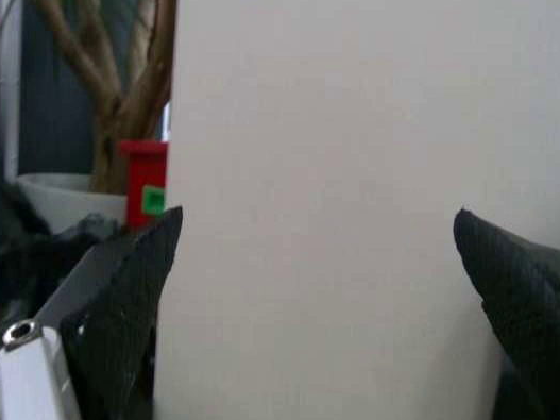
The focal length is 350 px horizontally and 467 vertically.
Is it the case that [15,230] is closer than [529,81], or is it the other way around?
[529,81]

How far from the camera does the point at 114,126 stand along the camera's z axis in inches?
34.63

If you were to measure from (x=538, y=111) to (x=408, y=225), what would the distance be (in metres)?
0.177

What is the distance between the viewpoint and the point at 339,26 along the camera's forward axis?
1.448ft

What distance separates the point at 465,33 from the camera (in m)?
0.408

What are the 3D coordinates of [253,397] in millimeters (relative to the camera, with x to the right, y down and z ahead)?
(-37, 201, 486)

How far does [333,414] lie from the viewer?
1.510 ft

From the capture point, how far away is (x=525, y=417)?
33.3 cm

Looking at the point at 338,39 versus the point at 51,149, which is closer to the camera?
the point at 338,39

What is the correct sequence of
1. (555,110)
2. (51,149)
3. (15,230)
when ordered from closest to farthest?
1. (555,110)
2. (15,230)
3. (51,149)

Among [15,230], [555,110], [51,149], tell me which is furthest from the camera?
[51,149]

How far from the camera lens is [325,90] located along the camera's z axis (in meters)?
0.449

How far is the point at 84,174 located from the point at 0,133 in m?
0.211

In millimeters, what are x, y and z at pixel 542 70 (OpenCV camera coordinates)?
(307, -122, 390)

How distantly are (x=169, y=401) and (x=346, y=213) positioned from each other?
342 millimetres

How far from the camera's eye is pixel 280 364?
1.560ft

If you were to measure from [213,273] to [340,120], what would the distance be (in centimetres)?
23.9

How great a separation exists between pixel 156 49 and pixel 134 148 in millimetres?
291

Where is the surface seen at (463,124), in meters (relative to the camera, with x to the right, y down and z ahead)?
(0.225, -0.078, 0.412)

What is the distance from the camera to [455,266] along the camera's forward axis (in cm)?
41.9

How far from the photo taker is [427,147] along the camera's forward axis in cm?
42.2

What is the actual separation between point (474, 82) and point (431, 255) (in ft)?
0.543

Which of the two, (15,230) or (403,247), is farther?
(15,230)
